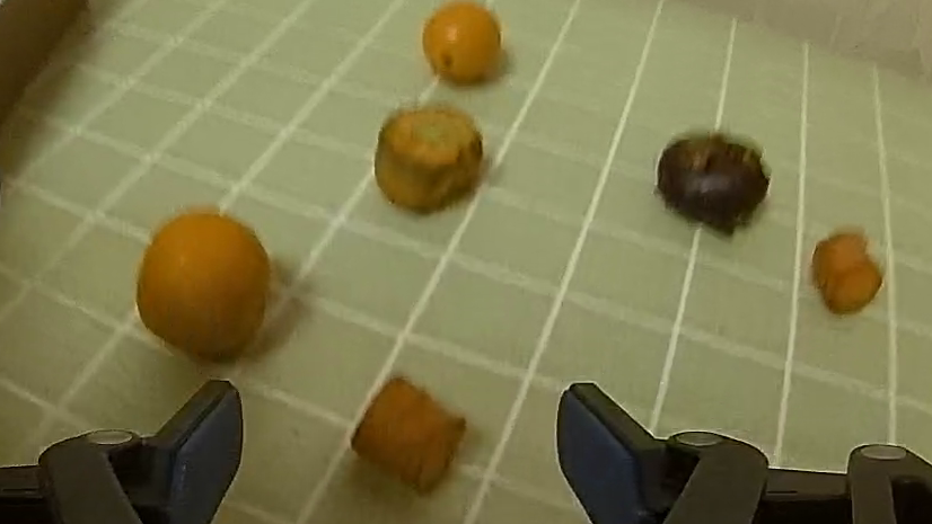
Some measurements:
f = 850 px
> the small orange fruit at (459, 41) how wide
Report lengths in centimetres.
3.1 cm
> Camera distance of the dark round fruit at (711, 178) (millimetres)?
273 mm
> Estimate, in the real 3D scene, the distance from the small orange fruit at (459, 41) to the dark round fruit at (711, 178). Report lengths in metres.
0.110 m
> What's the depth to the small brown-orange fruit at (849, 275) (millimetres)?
246 mm
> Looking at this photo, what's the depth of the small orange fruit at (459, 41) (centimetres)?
32.2 cm
